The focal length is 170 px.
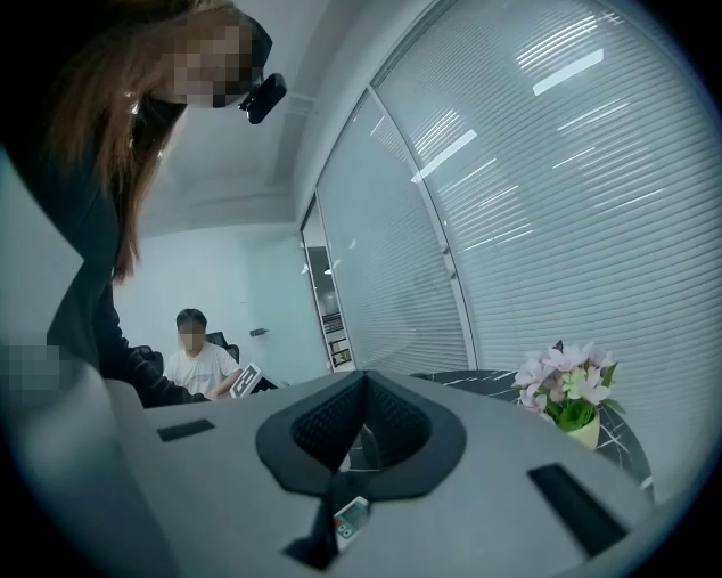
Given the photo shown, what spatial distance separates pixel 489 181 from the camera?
1.397 ft

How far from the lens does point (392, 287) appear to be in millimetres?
939

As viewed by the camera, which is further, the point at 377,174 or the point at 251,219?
the point at 251,219

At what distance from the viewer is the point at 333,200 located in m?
1.371

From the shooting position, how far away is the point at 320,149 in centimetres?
135.8

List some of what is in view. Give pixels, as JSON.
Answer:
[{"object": "remote", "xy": [351, 519]}]

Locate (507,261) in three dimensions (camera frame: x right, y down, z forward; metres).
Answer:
(0.462, -0.086, 0.441)

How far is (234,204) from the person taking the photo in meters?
2.124

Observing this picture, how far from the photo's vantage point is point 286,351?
2.074 meters

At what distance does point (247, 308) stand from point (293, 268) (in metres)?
0.816

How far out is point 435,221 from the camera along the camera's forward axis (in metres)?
0.617

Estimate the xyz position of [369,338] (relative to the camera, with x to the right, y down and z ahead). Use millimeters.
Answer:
(62, 361, 1236)

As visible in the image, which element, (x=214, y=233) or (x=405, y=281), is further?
(x=214, y=233)

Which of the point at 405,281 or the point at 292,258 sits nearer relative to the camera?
the point at 405,281

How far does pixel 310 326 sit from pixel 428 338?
184.7cm

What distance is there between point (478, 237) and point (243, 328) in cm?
245.4

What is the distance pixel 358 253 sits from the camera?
3.865 ft

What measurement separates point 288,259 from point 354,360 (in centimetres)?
166.4
